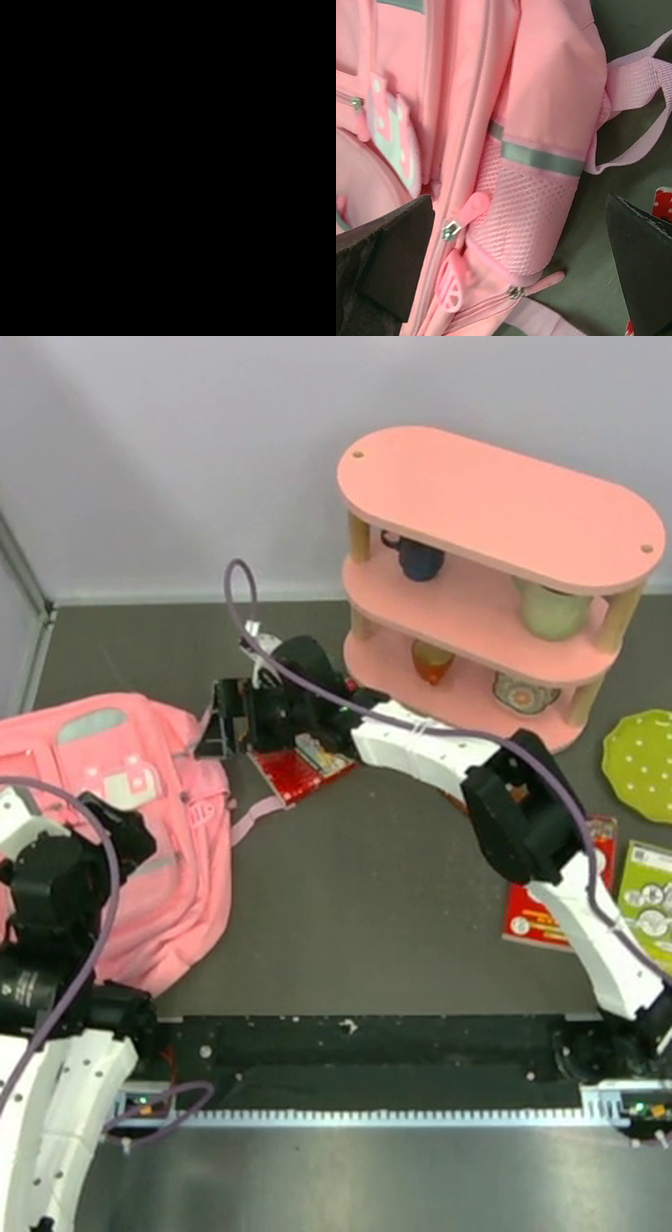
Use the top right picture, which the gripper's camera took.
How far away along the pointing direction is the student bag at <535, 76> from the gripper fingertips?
2.0in
